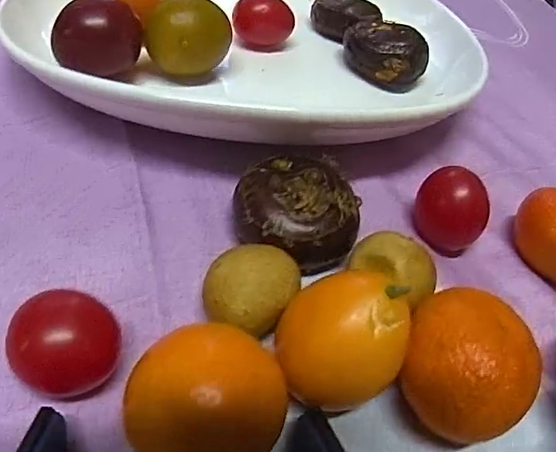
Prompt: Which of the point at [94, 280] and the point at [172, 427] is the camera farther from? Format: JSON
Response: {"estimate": "point at [94, 280]"}

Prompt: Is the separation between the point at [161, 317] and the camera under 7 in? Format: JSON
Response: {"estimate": true}

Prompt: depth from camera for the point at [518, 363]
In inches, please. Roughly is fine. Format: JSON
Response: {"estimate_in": 4}

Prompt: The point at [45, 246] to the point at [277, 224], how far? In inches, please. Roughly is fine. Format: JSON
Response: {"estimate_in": 3}

